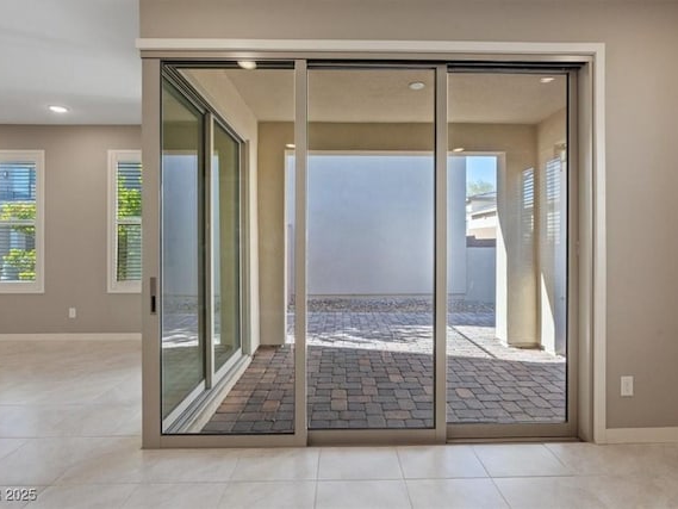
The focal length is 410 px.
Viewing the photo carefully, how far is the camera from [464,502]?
207cm

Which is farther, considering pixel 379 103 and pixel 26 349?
pixel 26 349

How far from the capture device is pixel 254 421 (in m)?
2.77

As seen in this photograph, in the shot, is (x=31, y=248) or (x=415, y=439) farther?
(x=31, y=248)

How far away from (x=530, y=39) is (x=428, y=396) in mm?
2439

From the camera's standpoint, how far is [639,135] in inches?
103

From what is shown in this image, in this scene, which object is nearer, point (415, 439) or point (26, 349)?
point (415, 439)

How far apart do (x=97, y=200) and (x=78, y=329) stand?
1.79 meters

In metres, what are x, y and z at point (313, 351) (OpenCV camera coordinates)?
(-0.17, 0.67, 2.85)

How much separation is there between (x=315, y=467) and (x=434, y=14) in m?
2.88

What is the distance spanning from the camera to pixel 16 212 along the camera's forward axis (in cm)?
577

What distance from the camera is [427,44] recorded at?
2594 mm

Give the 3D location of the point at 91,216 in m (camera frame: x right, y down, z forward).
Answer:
(-3.39, -0.52, 5.73)

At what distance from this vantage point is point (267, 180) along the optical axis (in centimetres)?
288

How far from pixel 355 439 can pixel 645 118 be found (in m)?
2.82

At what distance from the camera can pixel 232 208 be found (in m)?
2.99

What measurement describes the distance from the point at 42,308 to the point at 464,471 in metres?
5.89

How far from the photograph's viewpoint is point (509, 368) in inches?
114

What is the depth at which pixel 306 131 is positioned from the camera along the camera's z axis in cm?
273

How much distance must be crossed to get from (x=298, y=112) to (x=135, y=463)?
2381mm

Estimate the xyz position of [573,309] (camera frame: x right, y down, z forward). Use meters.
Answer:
(1.61, 0.38, 2.78)

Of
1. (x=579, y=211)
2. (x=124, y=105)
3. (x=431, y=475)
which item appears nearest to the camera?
(x=431, y=475)

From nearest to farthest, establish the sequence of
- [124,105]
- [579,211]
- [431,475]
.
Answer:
[431,475] → [579,211] → [124,105]
